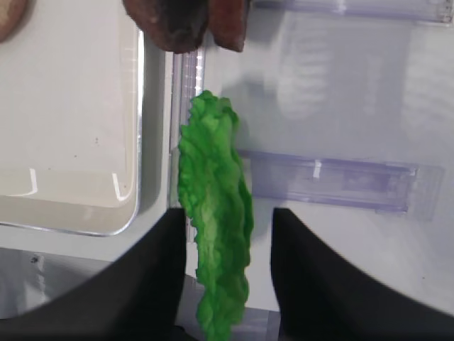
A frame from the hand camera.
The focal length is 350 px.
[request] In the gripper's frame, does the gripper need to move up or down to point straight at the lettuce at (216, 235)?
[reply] down
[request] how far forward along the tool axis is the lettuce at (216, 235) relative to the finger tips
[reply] 3.7 cm
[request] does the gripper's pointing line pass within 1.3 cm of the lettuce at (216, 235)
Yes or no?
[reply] no
